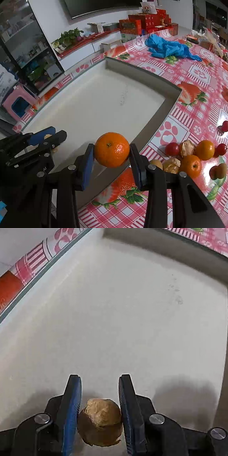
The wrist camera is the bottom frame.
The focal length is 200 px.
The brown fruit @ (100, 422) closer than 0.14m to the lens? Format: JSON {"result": true}
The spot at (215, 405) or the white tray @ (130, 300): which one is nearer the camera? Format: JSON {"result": "spot at (215, 405)"}
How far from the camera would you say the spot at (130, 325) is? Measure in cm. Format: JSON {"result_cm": 18.1}
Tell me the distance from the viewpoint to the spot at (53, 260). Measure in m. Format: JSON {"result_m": 0.168}
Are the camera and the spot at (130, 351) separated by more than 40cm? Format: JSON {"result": false}
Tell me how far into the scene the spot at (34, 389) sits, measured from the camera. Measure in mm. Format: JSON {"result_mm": 143}
